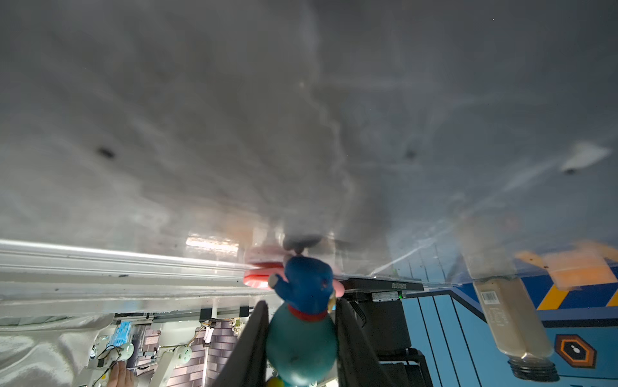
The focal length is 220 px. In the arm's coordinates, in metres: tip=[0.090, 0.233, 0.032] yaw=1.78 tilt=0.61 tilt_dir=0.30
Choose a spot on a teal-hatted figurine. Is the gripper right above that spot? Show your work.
Teal-hatted figurine: at (301, 340)
Going straight down, the gripper lands at: (301, 255)
Gap right in the picture: about -0.002 m
Gap up in the picture: about 0.012 m (as if seen from straight overhead; perspective puts the point's pixel below the landing spot)
Picture right, in the arm's axes = (cos(yaw), sin(yaw)) = (cos(1.78), sin(1.78)) = (-0.208, 0.978)
Picture up, in the arm's axes = (-sin(yaw), cos(yaw)) = (-0.978, -0.208)
Move = gap right * picture right + gap up * picture up = -0.002 * (-0.208, 0.978) + 0.012 * (-0.978, -0.208) = (-0.011, -0.004) m
New position = tip + move = (0.090, 0.233) + (-0.011, -0.004) = (0.079, 0.229) m
Length of the move = sqrt((-0.011)^2 + (-0.004)^2) = 0.012 m
Lined up (within 0.02 m)? 0.012 < 0.02, so yes
